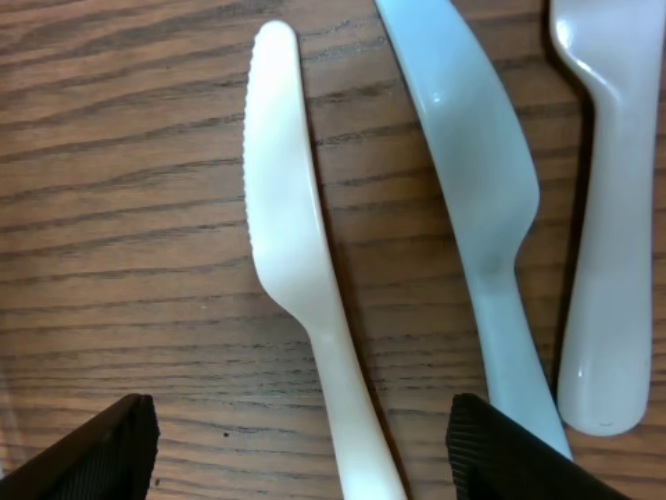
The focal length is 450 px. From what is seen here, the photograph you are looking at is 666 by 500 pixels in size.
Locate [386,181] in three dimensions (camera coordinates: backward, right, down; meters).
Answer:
(-0.125, 0.014, -0.019)

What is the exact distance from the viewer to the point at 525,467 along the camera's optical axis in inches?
2.61

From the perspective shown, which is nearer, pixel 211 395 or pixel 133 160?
pixel 133 160

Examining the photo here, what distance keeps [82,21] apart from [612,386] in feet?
0.599

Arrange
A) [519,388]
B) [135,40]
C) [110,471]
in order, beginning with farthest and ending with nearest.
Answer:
[519,388] → [135,40] → [110,471]

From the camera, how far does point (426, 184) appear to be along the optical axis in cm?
12.4

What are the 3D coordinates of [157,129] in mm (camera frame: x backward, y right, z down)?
(-124, -50, -34)

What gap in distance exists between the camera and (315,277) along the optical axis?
0.131m

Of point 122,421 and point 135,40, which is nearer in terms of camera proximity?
point 122,421

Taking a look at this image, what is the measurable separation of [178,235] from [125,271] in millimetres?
23

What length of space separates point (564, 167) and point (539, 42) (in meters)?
0.032

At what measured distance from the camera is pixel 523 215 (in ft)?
0.406

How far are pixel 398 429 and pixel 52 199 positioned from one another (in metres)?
0.132

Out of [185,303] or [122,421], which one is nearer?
[122,421]

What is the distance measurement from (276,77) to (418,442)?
12.0 cm

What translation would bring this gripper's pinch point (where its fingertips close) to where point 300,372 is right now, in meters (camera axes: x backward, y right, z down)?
(-0.050, -0.003, 0.005)

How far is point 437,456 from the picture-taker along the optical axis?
149mm

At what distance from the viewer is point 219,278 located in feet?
0.447

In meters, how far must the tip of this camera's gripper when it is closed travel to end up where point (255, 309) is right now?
0.050

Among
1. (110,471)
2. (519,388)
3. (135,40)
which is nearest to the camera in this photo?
(110,471)

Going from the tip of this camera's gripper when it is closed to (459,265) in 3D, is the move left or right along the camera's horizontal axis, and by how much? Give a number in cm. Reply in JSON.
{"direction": "right", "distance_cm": 4.4}

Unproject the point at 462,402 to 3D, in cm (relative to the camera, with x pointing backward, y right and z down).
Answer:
(-9.0, 2.5, 3.0)

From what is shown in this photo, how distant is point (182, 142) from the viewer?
125mm

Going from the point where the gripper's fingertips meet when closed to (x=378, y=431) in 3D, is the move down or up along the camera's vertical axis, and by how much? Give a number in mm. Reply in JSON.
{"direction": "down", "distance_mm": 24}

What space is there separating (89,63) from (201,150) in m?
0.039

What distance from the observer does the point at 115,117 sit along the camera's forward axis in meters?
0.124

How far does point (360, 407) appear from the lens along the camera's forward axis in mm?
144
